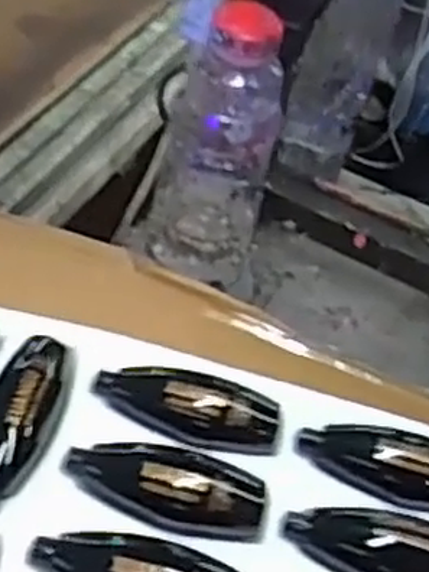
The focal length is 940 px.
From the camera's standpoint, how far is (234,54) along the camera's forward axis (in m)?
0.509

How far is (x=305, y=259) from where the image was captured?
0.676 meters

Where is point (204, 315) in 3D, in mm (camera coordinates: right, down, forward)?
(-7, 18, 613)

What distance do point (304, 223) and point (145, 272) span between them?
0.113 m

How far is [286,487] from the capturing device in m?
0.515

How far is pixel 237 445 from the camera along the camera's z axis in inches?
20.90

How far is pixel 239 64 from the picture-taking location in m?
0.523

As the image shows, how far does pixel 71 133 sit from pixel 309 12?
298 millimetres

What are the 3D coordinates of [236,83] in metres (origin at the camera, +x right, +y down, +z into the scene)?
(0.013, -0.117, 0.534)

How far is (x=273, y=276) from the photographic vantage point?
2.159ft

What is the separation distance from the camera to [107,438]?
51.6 centimetres

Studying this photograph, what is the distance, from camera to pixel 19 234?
652 mm

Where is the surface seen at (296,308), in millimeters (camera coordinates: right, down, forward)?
(56, 14, 650)

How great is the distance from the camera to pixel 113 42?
888 mm
